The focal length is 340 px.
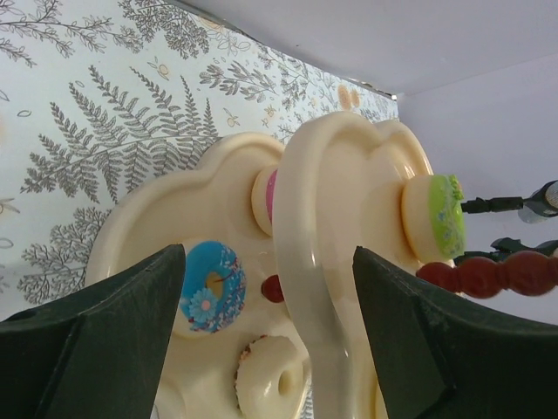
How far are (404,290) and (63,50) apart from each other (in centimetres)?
22.7

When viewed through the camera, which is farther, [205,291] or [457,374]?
[205,291]

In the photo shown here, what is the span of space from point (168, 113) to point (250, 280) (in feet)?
0.489

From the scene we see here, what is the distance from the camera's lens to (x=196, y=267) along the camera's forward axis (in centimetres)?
22.2

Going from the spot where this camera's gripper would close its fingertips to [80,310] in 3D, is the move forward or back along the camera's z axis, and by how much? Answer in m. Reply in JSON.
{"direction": "back", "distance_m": 0.073}

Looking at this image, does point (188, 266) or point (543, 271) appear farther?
point (188, 266)

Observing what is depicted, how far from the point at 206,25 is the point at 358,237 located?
231 millimetres

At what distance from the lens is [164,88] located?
0.839ft

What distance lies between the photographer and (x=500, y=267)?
7.16 inches

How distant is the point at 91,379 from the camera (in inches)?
2.84

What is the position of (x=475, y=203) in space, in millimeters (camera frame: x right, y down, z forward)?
(325, -14, 541)

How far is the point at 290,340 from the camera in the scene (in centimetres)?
29.2

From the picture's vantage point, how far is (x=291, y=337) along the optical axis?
1.063ft

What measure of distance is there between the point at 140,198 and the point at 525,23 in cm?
51.2

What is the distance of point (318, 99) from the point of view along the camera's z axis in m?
0.442

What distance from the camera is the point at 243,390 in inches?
10.16

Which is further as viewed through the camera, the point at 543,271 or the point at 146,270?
the point at 543,271

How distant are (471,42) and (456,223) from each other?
1.223ft

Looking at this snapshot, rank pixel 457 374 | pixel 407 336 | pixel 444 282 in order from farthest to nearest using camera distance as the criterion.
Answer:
pixel 444 282
pixel 407 336
pixel 457 374

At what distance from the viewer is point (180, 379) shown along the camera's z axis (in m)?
0.232

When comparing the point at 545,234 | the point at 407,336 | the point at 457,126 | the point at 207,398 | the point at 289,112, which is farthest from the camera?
the point at 457,126

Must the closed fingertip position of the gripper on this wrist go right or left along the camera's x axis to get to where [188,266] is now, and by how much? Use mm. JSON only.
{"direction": "left", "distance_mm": 52}

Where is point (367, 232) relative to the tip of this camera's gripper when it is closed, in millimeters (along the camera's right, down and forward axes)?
(58, -6, 54)

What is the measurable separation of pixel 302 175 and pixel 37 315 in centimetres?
10.3

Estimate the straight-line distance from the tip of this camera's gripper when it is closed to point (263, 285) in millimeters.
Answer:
145

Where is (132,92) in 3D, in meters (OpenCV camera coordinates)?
(-0.097, -0.082, 0.234)

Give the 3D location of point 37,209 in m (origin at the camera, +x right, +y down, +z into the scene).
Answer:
(-0.127, -0.001, 0.182)
